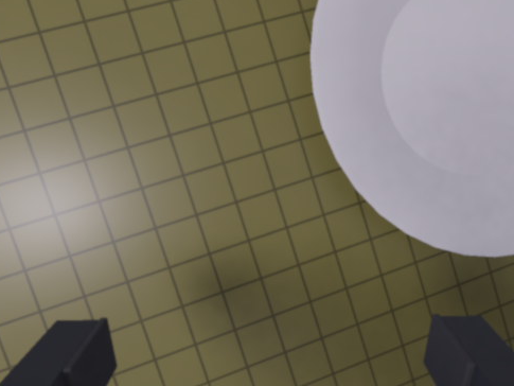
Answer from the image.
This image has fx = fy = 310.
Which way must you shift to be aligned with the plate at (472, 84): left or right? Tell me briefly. Right, that's it.
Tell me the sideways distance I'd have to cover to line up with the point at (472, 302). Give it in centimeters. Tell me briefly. Should be 10.7 centimetres right.
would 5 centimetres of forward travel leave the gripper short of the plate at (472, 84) Yep
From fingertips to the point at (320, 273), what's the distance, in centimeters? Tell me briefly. My estimate: 6.5 centimetres.
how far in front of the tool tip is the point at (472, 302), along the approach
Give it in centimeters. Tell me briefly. Approximately 6.1 centimetres.
